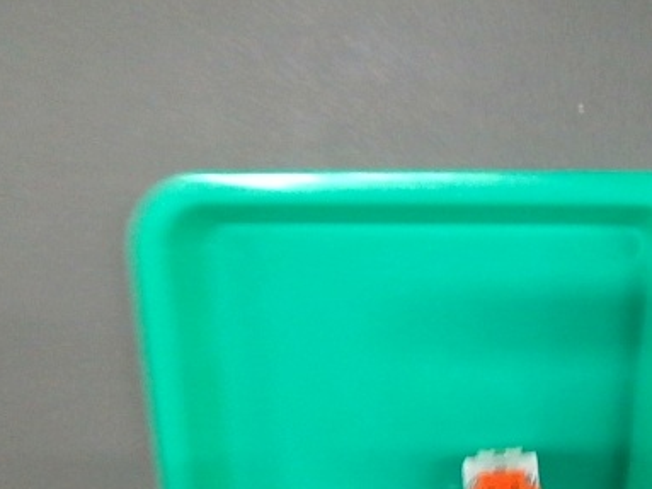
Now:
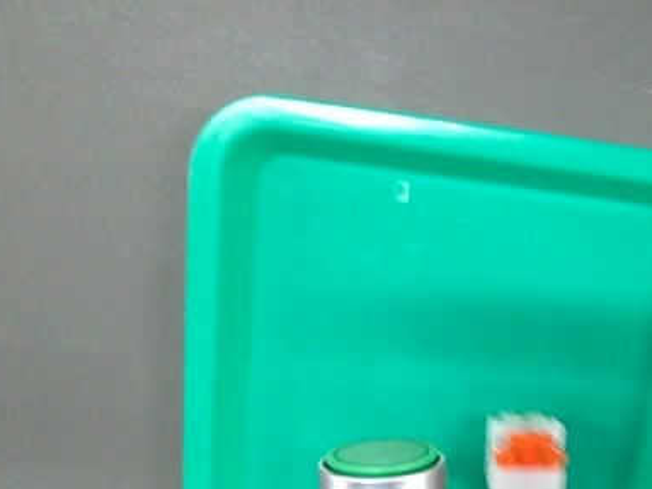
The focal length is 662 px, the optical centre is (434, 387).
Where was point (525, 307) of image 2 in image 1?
[485, 342]
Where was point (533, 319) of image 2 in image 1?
[495, 353]
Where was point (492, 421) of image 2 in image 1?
[468, 463]
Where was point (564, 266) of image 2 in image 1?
[519, 296]
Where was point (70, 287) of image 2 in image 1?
[48, 373]
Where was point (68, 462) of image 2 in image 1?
out of view
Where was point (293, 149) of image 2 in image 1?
[231, 217]
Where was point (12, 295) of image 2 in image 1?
out of view
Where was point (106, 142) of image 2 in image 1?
[60, 234]
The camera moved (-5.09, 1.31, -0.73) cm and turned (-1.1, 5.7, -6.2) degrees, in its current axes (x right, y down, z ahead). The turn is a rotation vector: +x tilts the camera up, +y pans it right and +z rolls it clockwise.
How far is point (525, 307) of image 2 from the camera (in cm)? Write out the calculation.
Match in image 1: (485, 342)
Lens distortion: small
With the camera's turn undone = (485, 342) rotated by (1.1, -5.7, 6.2) degrees = (424, 332)
Disparity in x = 424 - 525 = -101 px
Pixels from centre = 424 - 434 = -10 px
Depth = (focal length · move right - pixels from centre · move ahead) / disparity = (662 · (-5.09) - (-10) · (-0.73)) / (-101) = (-3369.58 - 7.3) / (-101) = -3376.88 / (-101) = 33.4 cm
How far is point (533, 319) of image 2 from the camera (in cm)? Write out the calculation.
Match in image 1: (495, 353)
Lens distortion: small
With the camera's turn undone = (495, 353) rotated by (1.1, -5.7, 6.2) degrees = (433, 344)
Disparity in x = 433 - 533 = -100 px
Pixels from centre = 433 - 434 = -1 px
Depth = (focal length · move right - pixels from centre · move ahead) / disparity = (662 · (-5.09) - (-1) · (-0.73)) / (-100) = (-3369.58 - 0.73) / (-100) = -3370.31 / (-100) = 33.7 cm
